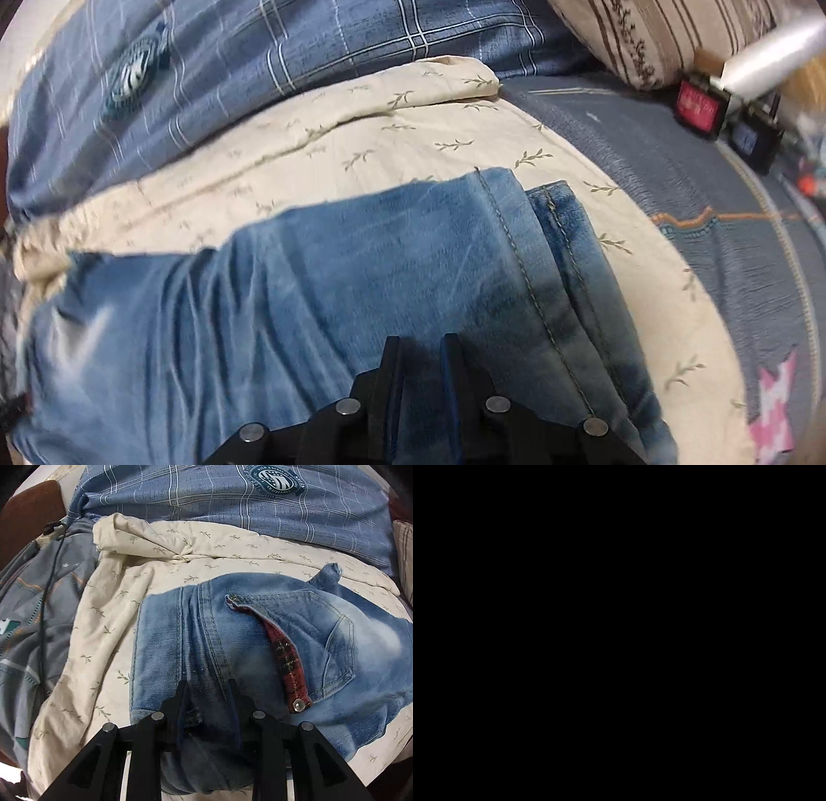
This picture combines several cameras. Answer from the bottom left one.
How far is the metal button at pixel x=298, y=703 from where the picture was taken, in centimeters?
9 cm from the camera.
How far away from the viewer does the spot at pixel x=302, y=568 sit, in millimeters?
The depth is 248 mm.
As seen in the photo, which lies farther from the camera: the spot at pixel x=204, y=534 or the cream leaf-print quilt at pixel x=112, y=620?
That would be the spot at pixel x=204, y=534.
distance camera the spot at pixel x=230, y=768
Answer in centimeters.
Approximately 8 cm.
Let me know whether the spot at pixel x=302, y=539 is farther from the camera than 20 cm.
yes
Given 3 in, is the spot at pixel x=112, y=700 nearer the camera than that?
no
